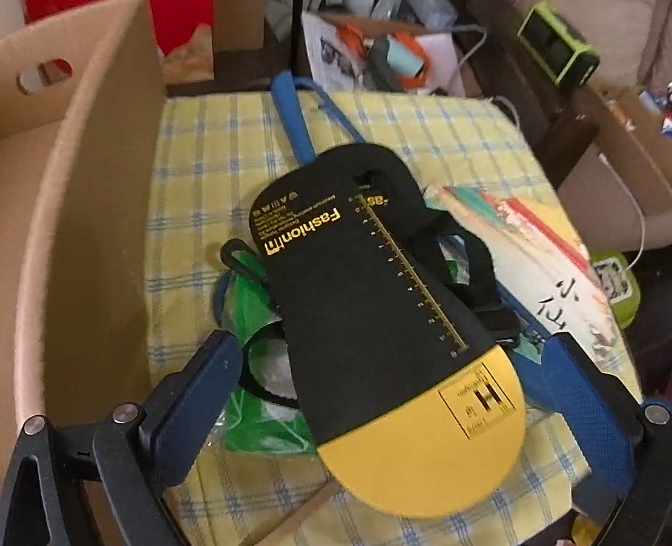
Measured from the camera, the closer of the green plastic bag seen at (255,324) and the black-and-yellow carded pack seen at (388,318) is the black-and-yellow carded pack.
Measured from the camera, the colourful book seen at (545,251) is 11 in away.
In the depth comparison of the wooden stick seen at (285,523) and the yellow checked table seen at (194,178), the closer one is the wooden stick.
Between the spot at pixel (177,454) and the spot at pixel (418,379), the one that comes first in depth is the spot at pixel (177,454).
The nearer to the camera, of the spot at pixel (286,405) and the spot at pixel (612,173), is the spot at pixel (286,405).
